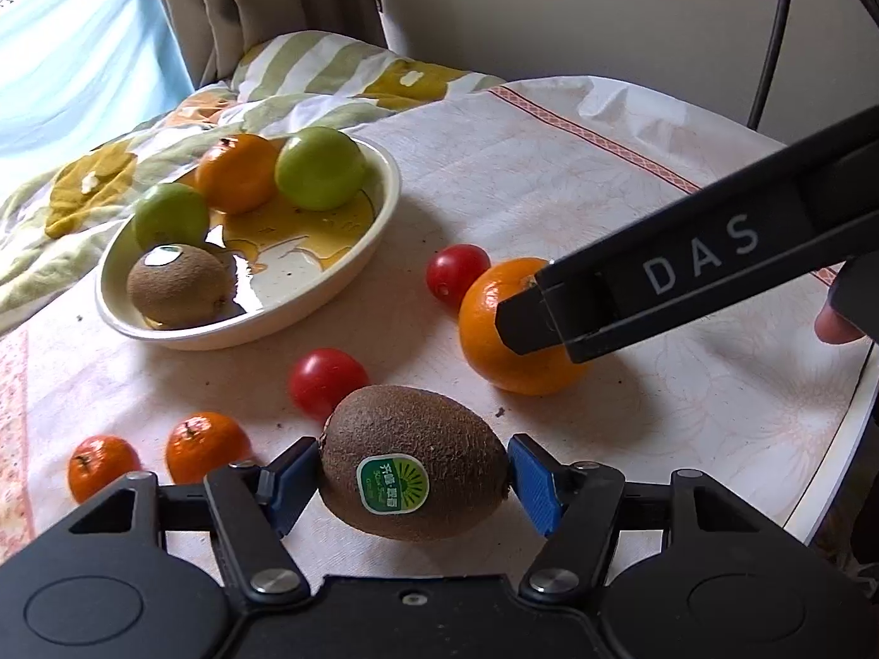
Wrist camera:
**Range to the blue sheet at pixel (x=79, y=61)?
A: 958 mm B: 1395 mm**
A

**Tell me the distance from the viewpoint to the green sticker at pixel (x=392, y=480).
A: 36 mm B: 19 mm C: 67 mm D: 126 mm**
D

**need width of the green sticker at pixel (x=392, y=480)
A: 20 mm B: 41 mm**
A

